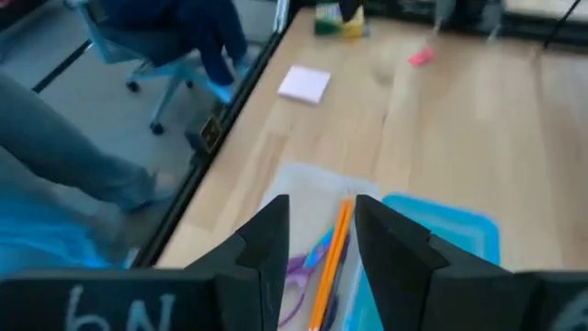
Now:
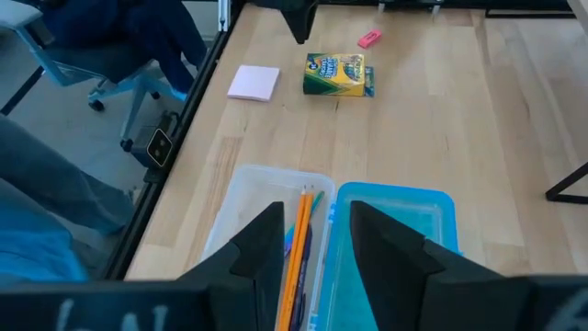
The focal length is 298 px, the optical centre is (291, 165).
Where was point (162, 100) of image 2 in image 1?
[195, 90]
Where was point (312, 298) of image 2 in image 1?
[349, 300]
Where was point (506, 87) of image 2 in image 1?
[558, 123]
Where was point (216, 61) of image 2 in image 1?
[269, 58]
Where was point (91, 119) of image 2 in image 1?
[126, 98]
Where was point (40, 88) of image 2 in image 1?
[82, 63]
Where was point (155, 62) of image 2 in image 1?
[197, 51]
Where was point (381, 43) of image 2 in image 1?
[433, 63]
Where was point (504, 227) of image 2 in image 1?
[545, 263]
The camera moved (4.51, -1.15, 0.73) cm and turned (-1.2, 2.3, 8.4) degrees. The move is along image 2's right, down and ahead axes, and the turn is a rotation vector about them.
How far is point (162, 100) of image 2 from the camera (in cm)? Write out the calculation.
Same point in image 1: (195, 90)
Lens distortion: small
Without the rotation = (195, 90) rotated by (1.2, -2.3, -8.4) degrees = (170, 98)
Parallax in x = 170 − 162 = 8 px, too small to triangulate
Estimated depth ≈ 158.7 cm
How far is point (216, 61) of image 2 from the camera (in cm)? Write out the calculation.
Same point in image 1: (269, 58)
Lens distortion: small
Without the rotation = (269, 58) rotated by (1.2, -2.3, -8.4) degrees = (241, 56)
Parallax in x = 241 − 216 = 25 px
Pixels from centre = 241 − 291 = -50 px
Depth = (focal length × move right − pixels from centre × move ahead) ÷ parallax = (298 × 4.51 − (-50) × 0.73) ÷ 25 = (1343.98 − (-36.5)) ÷ 25 = 1380.48 ÷ 25 = 55.2 cm
